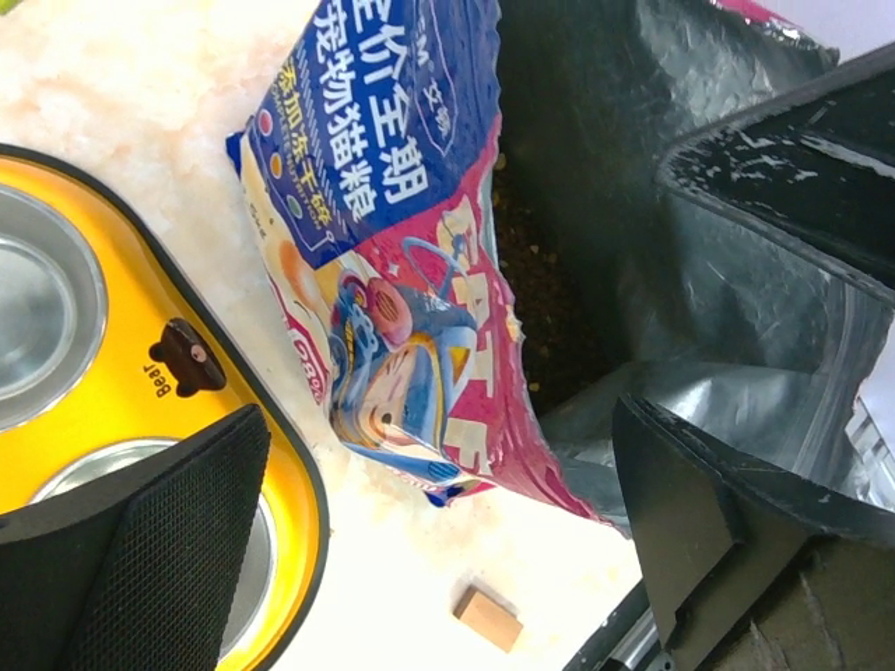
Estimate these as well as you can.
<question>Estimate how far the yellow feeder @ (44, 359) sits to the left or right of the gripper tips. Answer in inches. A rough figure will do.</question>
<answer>9 inches to the left.</answer>
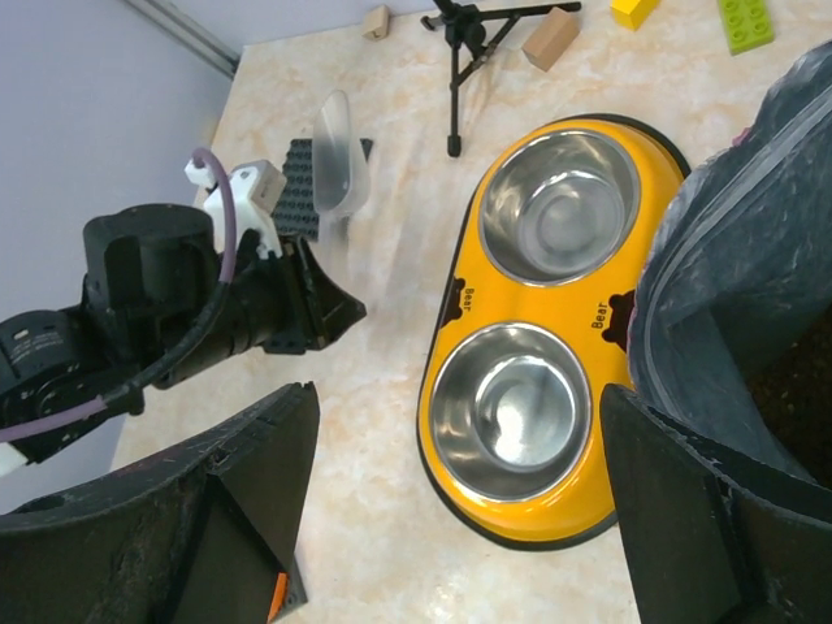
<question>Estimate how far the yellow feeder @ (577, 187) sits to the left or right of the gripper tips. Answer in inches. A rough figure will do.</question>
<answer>4 inches to the right.</answer>
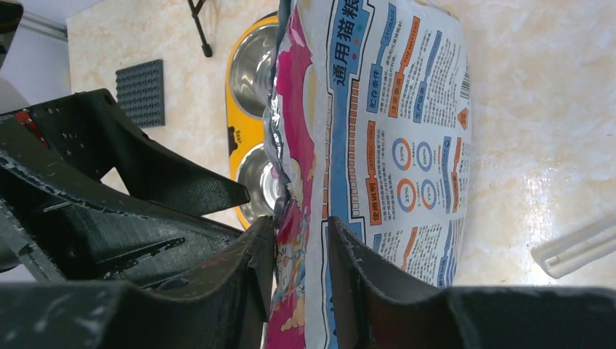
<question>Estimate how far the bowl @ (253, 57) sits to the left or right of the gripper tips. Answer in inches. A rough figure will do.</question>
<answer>3 inches to the left.</answer>
